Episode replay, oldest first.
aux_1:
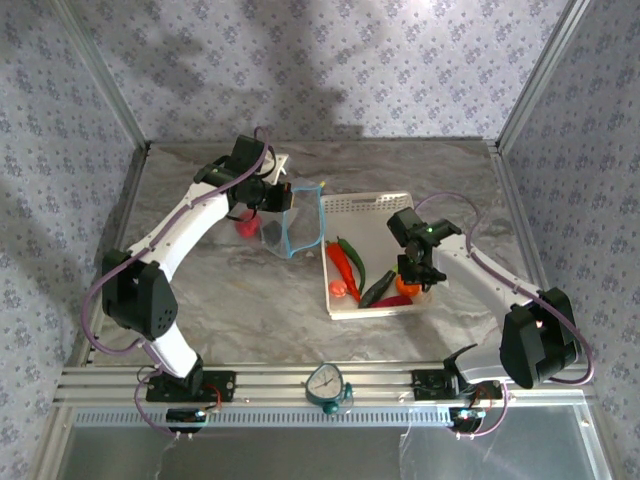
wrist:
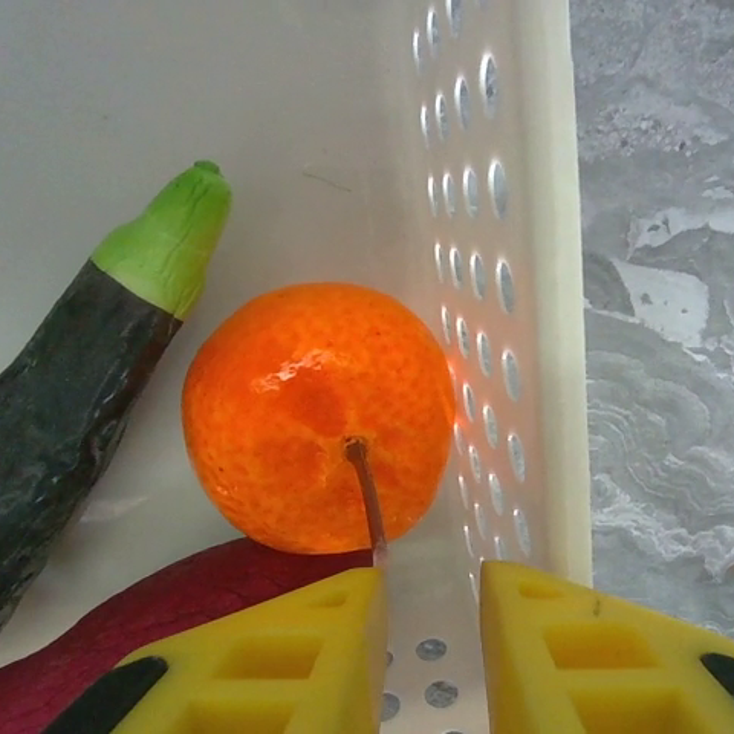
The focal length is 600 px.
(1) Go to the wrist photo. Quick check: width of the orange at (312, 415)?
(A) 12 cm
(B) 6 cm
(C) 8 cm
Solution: B
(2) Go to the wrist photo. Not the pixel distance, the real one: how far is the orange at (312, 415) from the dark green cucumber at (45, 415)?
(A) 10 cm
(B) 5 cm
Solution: B
